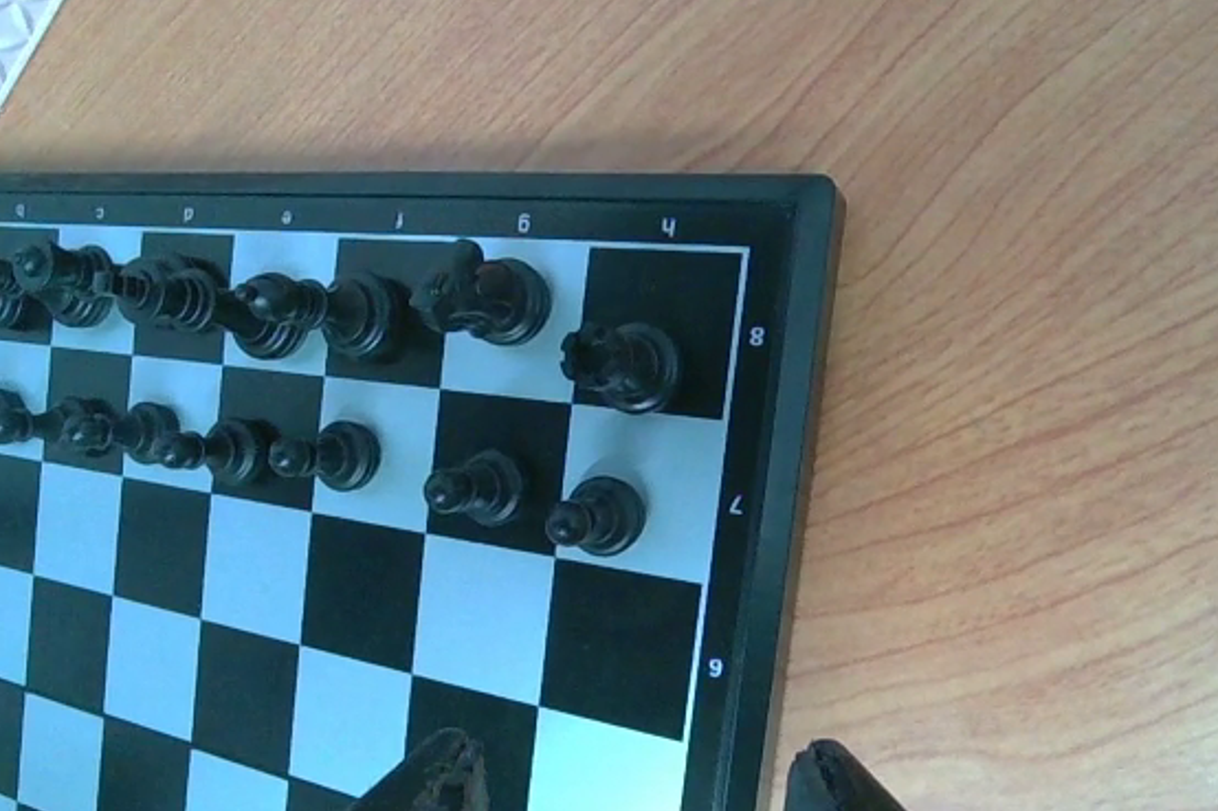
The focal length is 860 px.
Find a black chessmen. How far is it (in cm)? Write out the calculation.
Pixel: (493, 300)
Endpoints: (470, 332), (499, 261)
Apparent size = √((499 − 470)² + (332 − 261)²) = 77 px
Real size ≈ 1.5 cm
Distance = focal length × real size ÷ apparent size = 860 × 1.5 ÷ 77 = 16.8 cm
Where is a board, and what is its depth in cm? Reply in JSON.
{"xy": [185, 662], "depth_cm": 21.4}
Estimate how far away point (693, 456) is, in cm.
16.6
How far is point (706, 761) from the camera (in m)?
0.166
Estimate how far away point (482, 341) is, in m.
0.182
